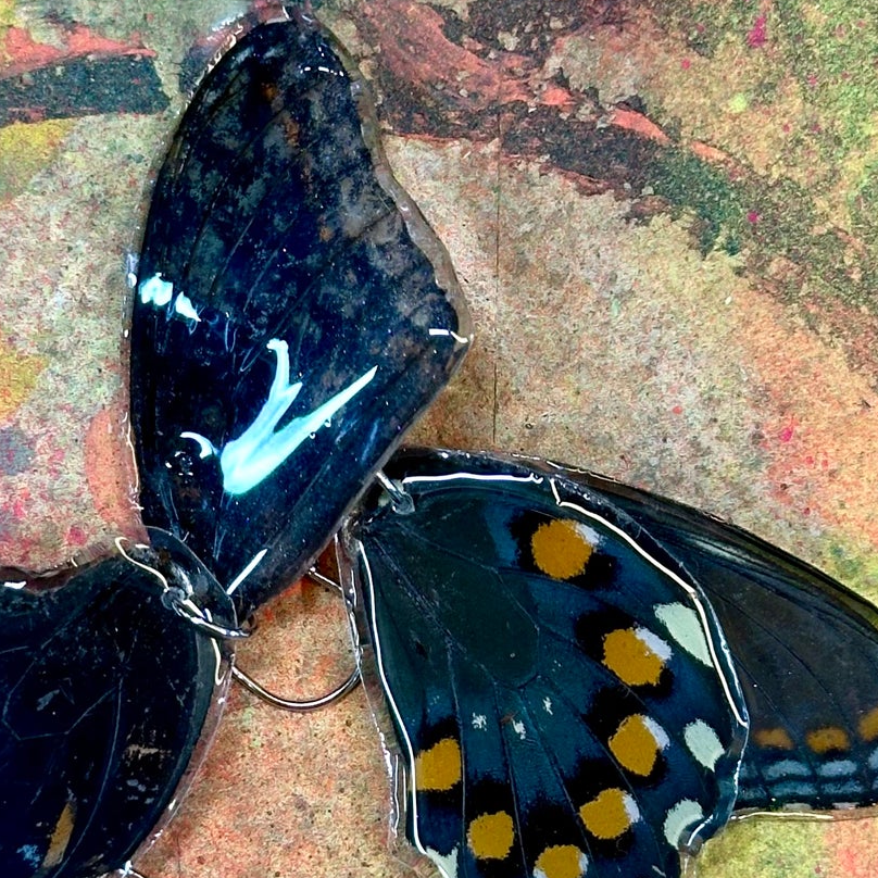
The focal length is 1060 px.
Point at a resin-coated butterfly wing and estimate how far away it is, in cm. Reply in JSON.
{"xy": [280, 311], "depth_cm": 7.5}
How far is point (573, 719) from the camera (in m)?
0.08
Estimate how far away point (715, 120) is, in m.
0.08
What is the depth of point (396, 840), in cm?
7.9
